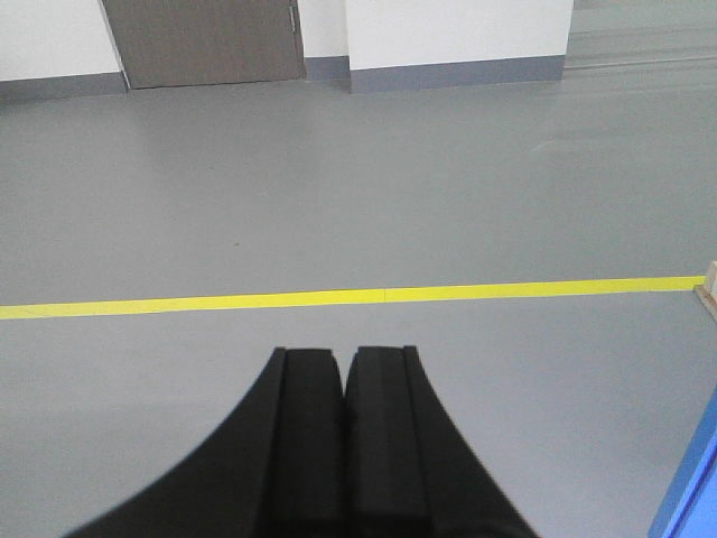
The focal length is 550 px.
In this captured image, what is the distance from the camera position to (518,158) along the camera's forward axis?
6.462 feet

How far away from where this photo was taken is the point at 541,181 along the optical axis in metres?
1.84

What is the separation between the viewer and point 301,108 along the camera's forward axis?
2.52m

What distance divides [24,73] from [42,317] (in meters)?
1.95

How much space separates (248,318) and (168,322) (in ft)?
0.69

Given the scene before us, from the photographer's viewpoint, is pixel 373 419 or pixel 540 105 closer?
pixel 373 419

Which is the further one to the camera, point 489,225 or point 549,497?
point 489,225

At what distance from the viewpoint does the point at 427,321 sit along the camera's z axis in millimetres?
1356

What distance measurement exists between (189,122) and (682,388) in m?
2.12

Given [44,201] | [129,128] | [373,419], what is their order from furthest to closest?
[129,128] > [44,201] > [373,419]

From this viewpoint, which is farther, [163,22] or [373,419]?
[163,22]

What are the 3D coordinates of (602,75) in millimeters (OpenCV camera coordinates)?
(1143, -756, 2495)

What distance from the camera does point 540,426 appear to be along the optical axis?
1094 millimetres

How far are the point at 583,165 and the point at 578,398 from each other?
3.316 feet

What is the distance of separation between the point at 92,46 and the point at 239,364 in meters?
2.21

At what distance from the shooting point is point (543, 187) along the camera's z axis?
5.911 feet

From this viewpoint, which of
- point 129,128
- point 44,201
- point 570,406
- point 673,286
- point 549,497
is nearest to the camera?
point 549,497

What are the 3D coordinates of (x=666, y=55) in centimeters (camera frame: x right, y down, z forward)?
(148.6, -88.1, 259.7)

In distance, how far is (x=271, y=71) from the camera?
9.221 ft

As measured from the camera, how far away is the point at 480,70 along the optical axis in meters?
2.51

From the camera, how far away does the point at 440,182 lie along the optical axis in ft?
6.19

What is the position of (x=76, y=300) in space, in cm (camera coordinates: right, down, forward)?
(-74.3, 15.5, 154.4)

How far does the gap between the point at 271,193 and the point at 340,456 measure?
186.8cm
